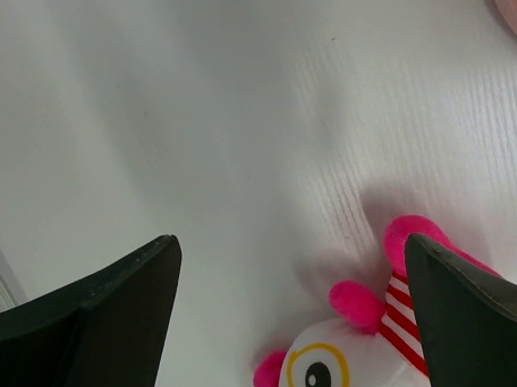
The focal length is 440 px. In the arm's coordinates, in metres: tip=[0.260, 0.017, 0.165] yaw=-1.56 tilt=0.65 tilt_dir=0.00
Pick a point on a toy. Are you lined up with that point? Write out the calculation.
Toy: at (348, 386)
Going straight down, the gripper lands at: (291, 169)
Offset right in the image ≈ 0.033 m
Offset up in the image ≈ -0.117 m
Image right, in the arm's axes = (cos(yaw), sin(yaw)) = (cos(-1.56), sin(-1.56)) = (0.011, -1.000)
Image up, in the arm's axes = (-sin(yaw), cos(yaw)) = (1.000, 0.011)
Move = offset right * image right + offset up * image up = 0.033 * (0.011, -1.000) + (-0.117) * (1.000, 0.011) = (-0.117, -0.034) m
Target = tip + move = (0.260, 0.017) + (-0.117, -0.034) = (0.143, -0.017) m
Length of the move = sqrt((-0.117)^2 + (-0.034)^2) = 0.122 m
Lined up (within 0.02 m)? 0.122 >= 0.02, so no
